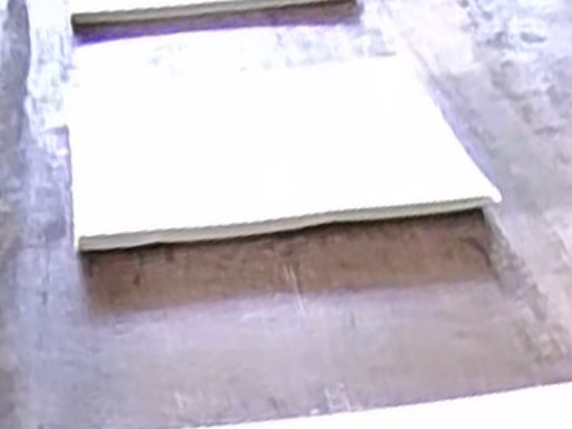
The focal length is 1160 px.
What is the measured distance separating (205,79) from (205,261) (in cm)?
31.0

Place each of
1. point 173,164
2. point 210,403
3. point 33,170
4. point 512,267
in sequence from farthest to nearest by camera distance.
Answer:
point 173,164
point 33,170
point 512,267
point 210,403

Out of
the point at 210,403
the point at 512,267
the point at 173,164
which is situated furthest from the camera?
the point at 173,164

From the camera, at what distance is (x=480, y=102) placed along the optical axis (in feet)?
3.003

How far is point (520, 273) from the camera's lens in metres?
0.716

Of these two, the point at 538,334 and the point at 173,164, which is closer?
the point at 538,334

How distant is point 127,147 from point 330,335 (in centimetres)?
34.3

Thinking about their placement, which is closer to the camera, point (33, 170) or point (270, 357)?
point (270, 357)

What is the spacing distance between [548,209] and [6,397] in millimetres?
373

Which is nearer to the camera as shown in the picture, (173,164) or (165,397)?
(165,397)

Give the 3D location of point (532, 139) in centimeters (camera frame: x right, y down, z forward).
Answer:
(18.2, -5.6, 86.1)

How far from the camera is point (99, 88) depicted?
98.6 cm

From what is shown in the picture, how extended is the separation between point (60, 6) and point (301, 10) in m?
0.243

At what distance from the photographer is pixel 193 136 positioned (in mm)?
955

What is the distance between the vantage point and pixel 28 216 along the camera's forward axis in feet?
2.553

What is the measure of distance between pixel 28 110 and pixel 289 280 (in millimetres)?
305

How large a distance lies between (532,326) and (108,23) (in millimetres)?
508

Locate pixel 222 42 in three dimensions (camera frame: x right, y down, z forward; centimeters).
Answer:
(-5.7, -15.5, 103.7)

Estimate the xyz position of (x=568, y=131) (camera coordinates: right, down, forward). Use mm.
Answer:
(210, -62, 866)

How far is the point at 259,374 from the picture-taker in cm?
64.7

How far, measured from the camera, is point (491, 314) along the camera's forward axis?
2.246 ft

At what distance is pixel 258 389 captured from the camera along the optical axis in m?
0.636

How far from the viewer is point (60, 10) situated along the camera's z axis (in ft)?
3.621
